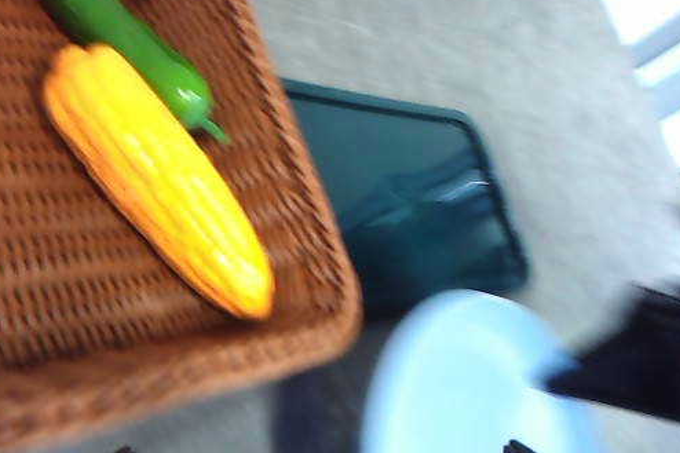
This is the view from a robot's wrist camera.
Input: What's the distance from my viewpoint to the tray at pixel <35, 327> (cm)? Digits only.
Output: 26.1
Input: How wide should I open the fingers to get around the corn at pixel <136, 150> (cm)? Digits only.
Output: 4.6
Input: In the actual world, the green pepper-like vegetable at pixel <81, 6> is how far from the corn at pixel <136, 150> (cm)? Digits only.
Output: 9.3
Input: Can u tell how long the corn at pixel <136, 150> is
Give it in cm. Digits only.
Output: 14.8
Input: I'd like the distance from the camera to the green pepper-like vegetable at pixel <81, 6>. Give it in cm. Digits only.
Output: 30.4
